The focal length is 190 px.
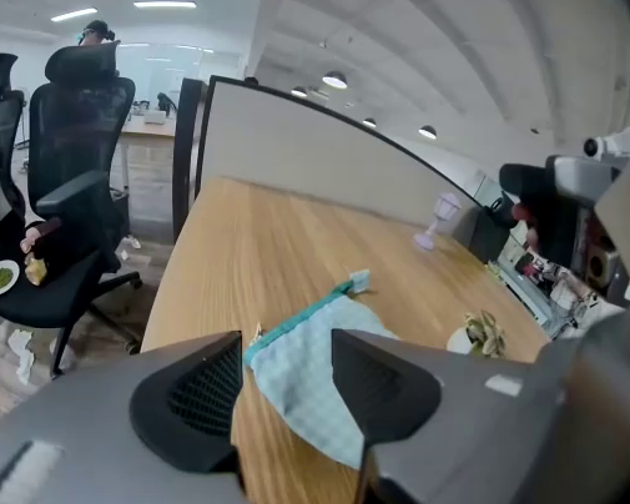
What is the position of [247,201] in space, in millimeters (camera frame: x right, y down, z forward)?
(-142, -108, 374)

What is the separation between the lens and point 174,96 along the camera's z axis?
2.71m

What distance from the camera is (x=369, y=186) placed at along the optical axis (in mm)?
617

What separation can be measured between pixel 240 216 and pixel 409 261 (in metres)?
0.40

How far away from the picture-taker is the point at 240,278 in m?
0.21

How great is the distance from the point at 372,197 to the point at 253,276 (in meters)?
0.56

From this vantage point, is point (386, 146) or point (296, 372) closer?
point (296, 372)

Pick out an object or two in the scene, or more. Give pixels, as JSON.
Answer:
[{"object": "pouch", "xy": [326, 383]}]

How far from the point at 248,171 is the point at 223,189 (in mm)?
106

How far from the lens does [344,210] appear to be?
1.861 ft

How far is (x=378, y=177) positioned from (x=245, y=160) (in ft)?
1.43

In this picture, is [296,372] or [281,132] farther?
[281,132]

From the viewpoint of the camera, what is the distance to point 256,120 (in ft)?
1.25

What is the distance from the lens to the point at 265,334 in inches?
6.15

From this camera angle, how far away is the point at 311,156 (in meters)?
0.49

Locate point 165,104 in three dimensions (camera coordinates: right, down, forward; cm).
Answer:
(-312.4, -319.7, 257.9)

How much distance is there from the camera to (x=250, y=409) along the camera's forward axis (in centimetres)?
11.5
